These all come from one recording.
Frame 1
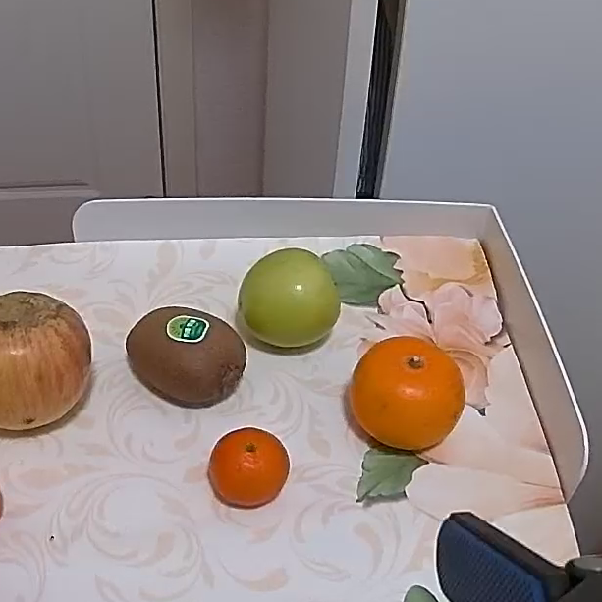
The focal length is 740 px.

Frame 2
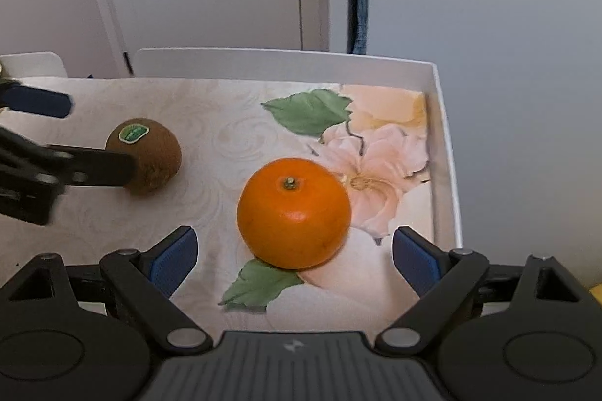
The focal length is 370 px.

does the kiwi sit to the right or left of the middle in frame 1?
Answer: left
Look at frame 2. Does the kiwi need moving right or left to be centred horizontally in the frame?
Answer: right
